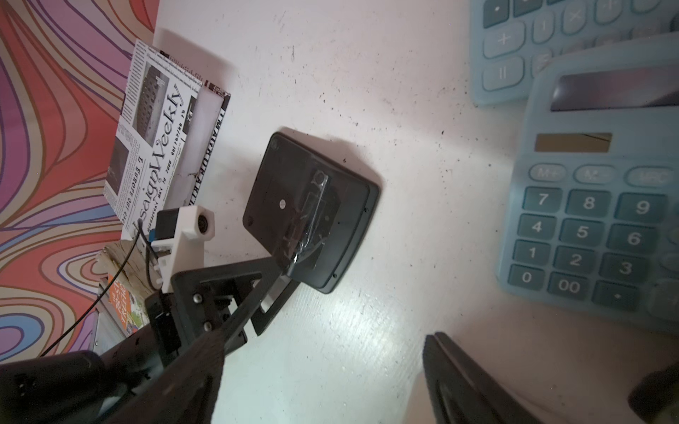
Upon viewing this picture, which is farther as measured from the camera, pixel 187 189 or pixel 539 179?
pixel 187 189

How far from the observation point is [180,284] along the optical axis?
176mm

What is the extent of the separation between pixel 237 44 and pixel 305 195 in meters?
0.220

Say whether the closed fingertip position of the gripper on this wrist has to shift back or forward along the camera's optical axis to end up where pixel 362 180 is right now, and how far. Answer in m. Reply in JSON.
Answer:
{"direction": "forward", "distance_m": 0.120}

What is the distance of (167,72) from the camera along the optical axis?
0.310 m

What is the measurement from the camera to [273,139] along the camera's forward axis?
0.267 metres

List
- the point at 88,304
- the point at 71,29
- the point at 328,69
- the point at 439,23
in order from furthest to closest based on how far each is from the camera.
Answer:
the point at 88,304 → the point at 71,29 → the point at 328,69 → the point at 439,23

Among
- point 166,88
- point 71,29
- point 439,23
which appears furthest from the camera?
point 71,29

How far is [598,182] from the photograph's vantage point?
14.2 centimetres

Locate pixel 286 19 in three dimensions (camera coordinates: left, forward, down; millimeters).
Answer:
(47, 272, -205)

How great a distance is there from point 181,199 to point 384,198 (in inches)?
11.52

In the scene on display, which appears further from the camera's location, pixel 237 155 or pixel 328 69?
pixel 237 155

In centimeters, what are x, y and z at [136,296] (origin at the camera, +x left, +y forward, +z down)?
(26.0, 32.2, 10.8)

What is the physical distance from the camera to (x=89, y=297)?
51.8 centimetres

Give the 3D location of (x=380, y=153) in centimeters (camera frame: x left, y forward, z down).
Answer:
(-5.0, 22.5, -5.1)

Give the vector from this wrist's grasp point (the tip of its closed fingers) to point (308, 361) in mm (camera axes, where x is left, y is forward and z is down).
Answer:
(23, 177, 110)

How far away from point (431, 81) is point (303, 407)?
1.132 ft

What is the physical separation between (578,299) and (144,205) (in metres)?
0.479

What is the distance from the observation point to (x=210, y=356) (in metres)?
0.088

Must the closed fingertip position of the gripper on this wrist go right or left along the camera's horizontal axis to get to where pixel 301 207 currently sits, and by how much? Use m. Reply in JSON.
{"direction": "left", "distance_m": 0.029}

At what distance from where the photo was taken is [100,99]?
16.25 inches

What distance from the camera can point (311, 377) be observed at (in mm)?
271

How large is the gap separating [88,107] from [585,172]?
2.096ft

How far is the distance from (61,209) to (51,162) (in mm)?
82

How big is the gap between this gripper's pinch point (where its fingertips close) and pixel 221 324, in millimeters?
116

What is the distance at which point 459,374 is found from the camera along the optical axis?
6.8cm
